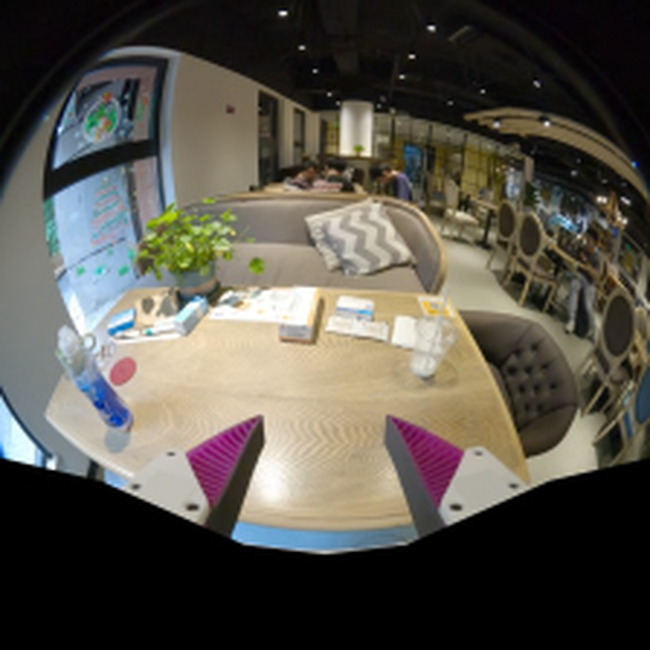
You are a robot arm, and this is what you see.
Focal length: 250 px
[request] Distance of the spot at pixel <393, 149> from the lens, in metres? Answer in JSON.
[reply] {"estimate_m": 4.87}
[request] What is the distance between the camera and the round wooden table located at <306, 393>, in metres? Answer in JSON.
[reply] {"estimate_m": 0.46}
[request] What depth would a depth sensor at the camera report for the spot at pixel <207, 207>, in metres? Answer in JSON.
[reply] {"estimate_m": 1.45}
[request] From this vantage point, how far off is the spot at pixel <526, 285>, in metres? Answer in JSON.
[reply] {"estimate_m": 1.98}
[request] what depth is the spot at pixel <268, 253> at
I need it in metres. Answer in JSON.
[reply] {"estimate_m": 1.46}
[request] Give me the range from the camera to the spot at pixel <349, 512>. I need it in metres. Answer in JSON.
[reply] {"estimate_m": 0.29}
